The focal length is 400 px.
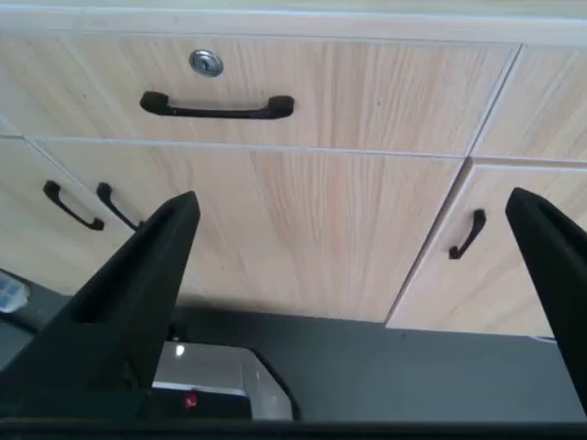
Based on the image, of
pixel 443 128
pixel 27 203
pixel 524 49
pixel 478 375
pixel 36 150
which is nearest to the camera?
pixel 524 49

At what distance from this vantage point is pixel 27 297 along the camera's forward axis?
116.7cm

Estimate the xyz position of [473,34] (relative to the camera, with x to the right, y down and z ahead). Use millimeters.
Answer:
(121, -124, 257)

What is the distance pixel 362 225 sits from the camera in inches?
21.00

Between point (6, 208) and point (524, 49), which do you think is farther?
point (6, 208)

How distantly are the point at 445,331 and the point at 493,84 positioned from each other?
89.3 centimetres

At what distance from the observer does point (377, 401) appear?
38.72 inches

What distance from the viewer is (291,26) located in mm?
268

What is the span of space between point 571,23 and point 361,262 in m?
0.459

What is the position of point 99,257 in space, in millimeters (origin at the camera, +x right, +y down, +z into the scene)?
(-359, 70, 776)

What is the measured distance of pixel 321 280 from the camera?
2.489 ft

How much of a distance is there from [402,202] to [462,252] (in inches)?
6.01

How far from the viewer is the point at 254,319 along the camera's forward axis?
1.107 m

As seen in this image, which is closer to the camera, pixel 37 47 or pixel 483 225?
pixel 37 47

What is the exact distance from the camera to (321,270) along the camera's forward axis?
0.714m

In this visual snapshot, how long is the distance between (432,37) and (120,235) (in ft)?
1.811

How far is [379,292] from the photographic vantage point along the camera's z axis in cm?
79.5

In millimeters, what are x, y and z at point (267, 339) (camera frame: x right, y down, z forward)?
(-68, 320, 1078)

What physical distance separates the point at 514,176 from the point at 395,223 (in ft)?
0.525

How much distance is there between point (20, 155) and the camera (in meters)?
0.463

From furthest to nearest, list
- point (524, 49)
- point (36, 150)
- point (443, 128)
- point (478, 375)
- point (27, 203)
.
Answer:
point (478, 375) > point (27, 203) > point (36, 150) > point (443, 128) > point (524, 49)

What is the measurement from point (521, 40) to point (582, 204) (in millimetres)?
267

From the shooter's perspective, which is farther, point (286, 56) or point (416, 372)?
point (416, 372)
